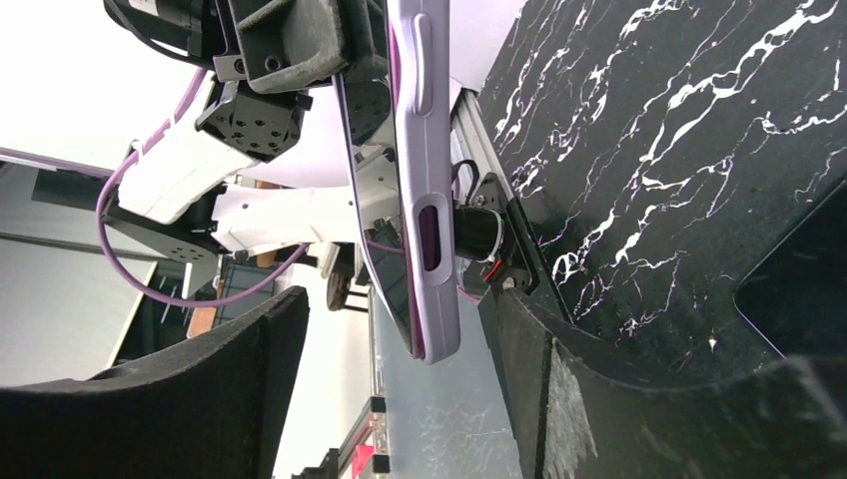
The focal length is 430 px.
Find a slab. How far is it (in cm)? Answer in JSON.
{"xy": [799, 269], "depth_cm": 21.7}
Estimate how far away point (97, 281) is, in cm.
275.7
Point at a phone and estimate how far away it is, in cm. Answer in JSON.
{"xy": [388, 274], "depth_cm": 14.7}
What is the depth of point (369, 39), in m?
0.115
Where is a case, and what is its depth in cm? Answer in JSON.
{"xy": [424, 150], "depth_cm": 9.4}
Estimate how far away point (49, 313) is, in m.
2.601
